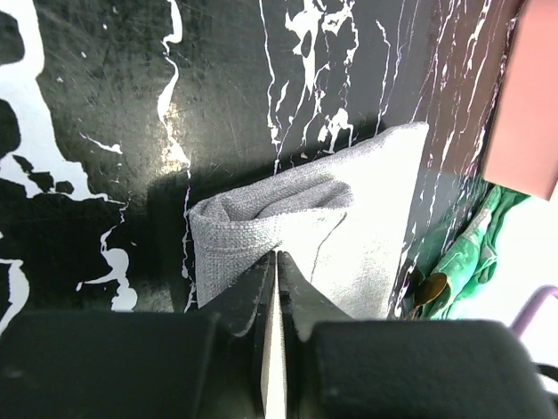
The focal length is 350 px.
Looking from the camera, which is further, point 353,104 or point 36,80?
point 353,104

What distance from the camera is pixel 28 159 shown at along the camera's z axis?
0.263 ft

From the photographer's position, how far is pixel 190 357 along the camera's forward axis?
0.031 m

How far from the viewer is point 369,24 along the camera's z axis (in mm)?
163

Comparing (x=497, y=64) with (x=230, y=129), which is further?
(x=497, y=64)

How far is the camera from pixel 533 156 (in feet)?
1.293

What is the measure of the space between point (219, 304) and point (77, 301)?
47mm

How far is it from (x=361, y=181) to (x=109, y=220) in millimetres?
127

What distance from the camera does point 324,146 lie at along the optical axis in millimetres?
169

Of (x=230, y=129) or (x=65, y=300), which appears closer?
(x=65, y=300)

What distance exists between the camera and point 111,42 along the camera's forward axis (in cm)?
8.5

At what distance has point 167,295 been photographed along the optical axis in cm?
12.6

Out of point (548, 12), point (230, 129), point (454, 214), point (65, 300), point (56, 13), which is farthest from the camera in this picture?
point (454, 214)

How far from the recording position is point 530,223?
2.059 feet

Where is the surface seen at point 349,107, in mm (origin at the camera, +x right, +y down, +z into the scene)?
(35, -51, 174)

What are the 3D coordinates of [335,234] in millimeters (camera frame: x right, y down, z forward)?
(29, 13, 180)

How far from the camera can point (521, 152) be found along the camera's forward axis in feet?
1.322

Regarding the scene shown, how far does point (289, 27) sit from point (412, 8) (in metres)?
0.102

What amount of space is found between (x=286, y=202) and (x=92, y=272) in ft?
0.244

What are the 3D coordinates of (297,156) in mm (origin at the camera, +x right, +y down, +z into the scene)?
(8, -24, 156)

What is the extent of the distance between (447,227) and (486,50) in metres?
0.201

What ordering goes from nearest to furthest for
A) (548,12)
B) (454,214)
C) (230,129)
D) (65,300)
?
1. (65,300)
2. (230,129)
3. (548,12)
4. (454,214)

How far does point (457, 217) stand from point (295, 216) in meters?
0.383
